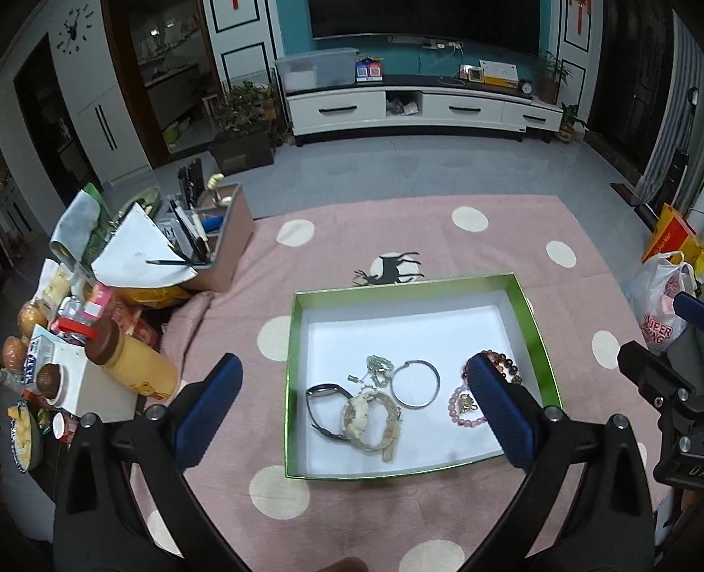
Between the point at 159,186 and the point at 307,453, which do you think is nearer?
the point at 307,453

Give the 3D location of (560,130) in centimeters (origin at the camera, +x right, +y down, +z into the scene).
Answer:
(176.2, -128.9, 156.3)

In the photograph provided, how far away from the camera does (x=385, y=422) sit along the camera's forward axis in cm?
28.5

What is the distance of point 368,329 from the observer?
0.359 m

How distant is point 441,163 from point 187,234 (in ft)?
4.717

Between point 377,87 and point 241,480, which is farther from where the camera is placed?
point 377,87

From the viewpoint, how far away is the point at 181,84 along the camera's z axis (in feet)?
6.901

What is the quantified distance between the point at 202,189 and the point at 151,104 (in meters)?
2.389

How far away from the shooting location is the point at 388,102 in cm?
147.2

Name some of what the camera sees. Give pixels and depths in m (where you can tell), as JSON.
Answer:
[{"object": "box", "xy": [537, 337], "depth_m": 0.256}, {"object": "watch", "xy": [321, 412], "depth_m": 0.298}, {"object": "rug", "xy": [467, 243], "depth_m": 0.442}, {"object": "caddy", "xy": [221, 243], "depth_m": 0.387}, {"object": "bangle", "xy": [416, 389]}]

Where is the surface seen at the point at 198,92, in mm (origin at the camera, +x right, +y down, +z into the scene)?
(-1963, -2435, 2480)

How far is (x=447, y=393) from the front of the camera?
11.71 inches

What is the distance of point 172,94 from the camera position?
6.570 ft

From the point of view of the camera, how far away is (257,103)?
145.5 centimetres

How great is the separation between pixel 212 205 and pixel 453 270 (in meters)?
0.412

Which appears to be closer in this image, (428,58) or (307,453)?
(307,453)

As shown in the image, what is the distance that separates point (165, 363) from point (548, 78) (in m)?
2.648

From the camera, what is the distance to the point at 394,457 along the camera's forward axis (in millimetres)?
260
